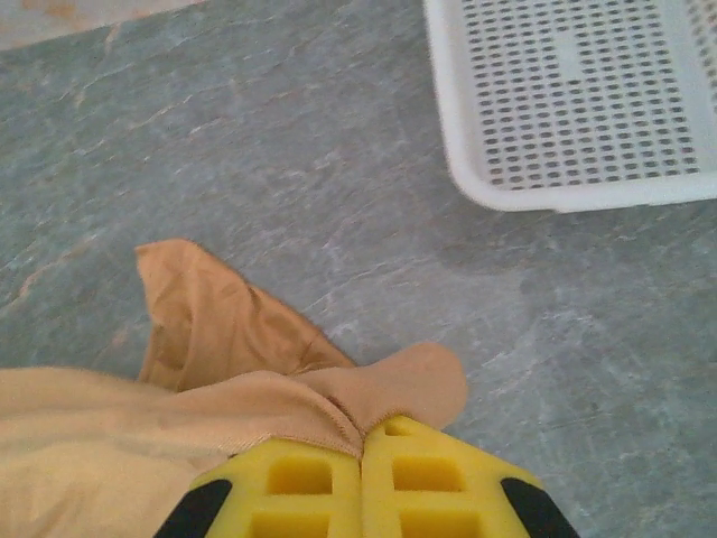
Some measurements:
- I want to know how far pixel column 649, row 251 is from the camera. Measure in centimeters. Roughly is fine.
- 35 cm.
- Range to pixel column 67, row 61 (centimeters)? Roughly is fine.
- 47 cm.
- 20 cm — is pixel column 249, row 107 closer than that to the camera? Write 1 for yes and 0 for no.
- 0
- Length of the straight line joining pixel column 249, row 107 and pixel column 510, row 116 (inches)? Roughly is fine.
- 10 in.
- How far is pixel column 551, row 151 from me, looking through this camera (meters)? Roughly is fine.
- 0.38 m.
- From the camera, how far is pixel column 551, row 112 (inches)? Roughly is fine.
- 15 in.
